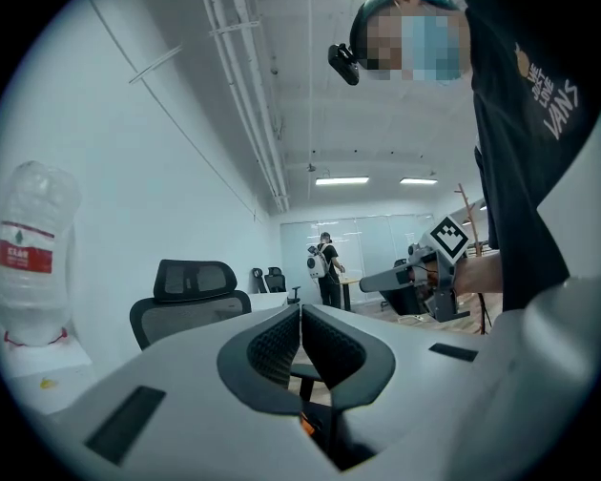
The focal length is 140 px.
**Question:** Does the gap between the lens and the chair located at column 189, row 299 exceed 20 centimetres? Yes or no?
**Answer:** yes

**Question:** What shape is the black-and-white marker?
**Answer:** square

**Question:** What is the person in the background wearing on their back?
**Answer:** a backpack

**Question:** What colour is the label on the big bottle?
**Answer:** red

